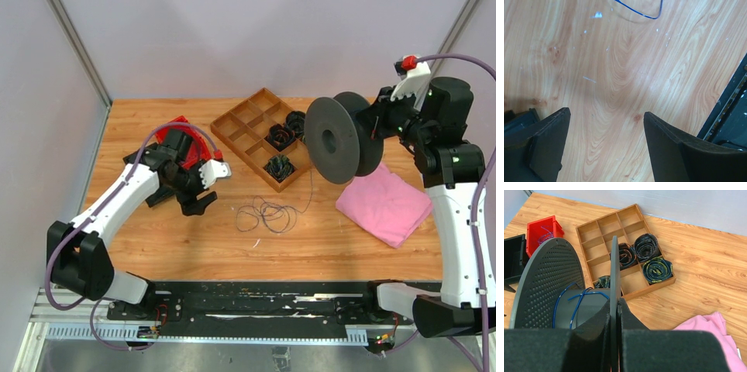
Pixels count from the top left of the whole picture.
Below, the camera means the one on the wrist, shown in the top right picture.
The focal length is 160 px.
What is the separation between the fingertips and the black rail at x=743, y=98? My estimate: 254 mm.
